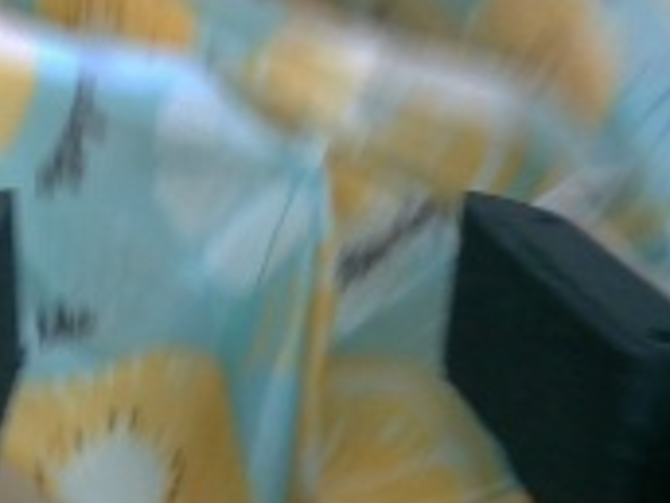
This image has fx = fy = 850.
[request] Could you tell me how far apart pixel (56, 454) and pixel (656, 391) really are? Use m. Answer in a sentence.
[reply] A string stretched from pixel (56, 454) to pixel (656, 391) would measure 0.081 metres.
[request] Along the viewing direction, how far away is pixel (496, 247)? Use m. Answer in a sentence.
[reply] In this image, the depth of pixel (496, 247) is roughly 0.093 metres.
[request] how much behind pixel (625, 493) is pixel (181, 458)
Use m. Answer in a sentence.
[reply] The camera's distance to pixel (181, 458) is greater than its distance to pixel (625, 493) by 0.053 metres.
